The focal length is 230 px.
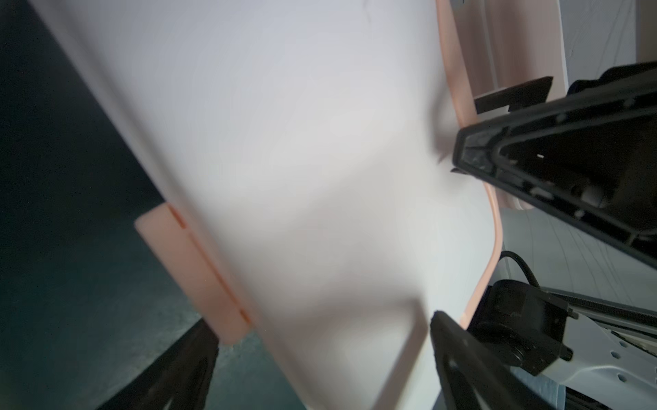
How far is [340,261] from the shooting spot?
6.9 cm

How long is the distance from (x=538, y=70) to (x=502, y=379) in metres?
0.260

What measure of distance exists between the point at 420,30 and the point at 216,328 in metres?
0.118

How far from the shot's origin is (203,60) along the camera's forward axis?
1.80 inches

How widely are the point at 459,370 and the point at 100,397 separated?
0.708 feet

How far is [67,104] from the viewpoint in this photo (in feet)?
0.470

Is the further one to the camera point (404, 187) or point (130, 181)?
point (130, 181)

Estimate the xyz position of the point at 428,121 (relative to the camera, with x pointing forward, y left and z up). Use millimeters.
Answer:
(93, -42, 30)

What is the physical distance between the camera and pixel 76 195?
0.476 ft

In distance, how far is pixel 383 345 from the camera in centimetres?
8.2

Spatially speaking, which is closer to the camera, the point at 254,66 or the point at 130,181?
the point at 254,66

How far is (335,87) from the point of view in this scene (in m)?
0.062

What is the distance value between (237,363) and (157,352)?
6.4cm

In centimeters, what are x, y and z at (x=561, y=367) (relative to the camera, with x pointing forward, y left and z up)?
(24.4, -25.2, -16.8)

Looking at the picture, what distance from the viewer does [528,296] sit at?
286 millimetres

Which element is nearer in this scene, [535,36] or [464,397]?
[464,397]

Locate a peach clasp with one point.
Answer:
(192, 269)

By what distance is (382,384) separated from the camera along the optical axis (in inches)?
3.20
